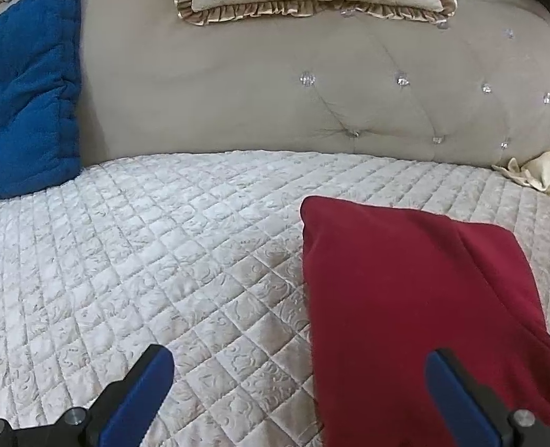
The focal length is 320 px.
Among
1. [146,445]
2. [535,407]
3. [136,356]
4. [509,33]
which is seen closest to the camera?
[535,407]

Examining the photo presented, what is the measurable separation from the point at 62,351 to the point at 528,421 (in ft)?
1.079

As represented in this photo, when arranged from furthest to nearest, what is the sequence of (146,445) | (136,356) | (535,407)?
(136,356)
(146,445)
(535,407)

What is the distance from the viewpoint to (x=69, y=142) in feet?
1.670

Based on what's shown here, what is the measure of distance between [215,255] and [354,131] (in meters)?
0.334

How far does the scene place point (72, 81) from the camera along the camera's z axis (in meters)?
0.492

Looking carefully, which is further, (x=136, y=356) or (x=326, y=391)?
(x=136, y=356)

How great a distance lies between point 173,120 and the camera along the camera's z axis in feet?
1.846

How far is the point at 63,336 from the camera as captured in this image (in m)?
0.248

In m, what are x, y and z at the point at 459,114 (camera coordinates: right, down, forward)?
(0.320, -0.202, 0.478)

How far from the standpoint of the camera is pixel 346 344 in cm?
17.8

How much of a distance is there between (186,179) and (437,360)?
0.447 meters

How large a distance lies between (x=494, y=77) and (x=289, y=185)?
42.9cm

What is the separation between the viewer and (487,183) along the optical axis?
0.463 meters

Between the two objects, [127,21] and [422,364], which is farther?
[127,21]

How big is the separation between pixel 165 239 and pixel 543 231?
1.711ft

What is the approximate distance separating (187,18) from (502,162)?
659 millimetres

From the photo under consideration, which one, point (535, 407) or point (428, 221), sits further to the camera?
point (428, 221)

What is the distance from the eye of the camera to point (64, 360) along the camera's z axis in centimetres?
22.5

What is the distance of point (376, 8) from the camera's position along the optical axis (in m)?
0.437

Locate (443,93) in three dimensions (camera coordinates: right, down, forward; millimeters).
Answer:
(280, -231, 463)

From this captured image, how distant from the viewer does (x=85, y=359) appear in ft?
0.748

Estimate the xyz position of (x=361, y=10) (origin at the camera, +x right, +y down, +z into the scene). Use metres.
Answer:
(0.136, -0.366, 0.443)
